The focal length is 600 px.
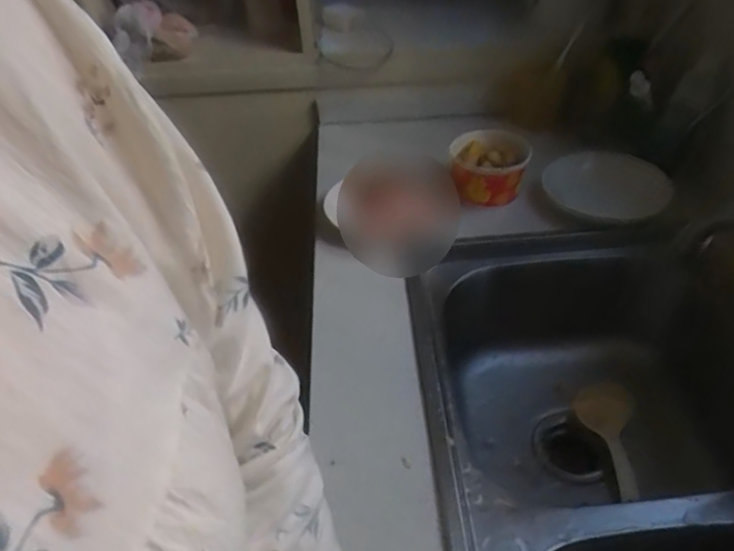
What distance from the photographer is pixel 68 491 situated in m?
0.184

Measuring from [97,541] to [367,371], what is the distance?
44.5 centimetres

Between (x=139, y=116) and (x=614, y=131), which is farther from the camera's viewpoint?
(x=614, y=131)

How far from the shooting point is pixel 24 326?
7.38 inches

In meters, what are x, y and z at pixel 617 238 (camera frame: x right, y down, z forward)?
(0.330, -0.049, 0.767)

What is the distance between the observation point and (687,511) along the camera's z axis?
0.493 m

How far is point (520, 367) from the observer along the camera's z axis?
0.821m

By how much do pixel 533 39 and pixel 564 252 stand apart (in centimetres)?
46.1

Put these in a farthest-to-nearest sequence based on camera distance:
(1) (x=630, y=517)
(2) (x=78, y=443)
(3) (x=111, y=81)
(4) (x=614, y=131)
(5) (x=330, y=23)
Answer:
(5) (x=330, y=23)
(4) (x=614, y=131)
(1) (x=630, y=517)
(3) (x=111, y=81)
(2) (x=78, y=443)

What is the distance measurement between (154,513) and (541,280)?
67.3 centimetres

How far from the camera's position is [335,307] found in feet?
2.313

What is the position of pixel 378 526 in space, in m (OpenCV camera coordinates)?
(0.010, 0.210, 0.492)

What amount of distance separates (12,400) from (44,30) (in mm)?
129

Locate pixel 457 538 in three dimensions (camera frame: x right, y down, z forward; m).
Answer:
(0.075, 0.216, 0.477)

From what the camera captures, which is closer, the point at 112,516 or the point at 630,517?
the point at 112,516

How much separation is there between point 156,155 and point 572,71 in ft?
2.942

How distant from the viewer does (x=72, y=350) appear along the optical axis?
0.644ft

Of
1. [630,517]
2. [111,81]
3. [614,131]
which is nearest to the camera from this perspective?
[111,81]

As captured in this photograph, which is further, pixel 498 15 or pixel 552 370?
pixel 498 15

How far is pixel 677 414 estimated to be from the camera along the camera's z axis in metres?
0.696

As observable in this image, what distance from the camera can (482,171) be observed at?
0.791 meters

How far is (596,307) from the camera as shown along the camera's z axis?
2.607ft

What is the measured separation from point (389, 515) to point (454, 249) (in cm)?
37.7
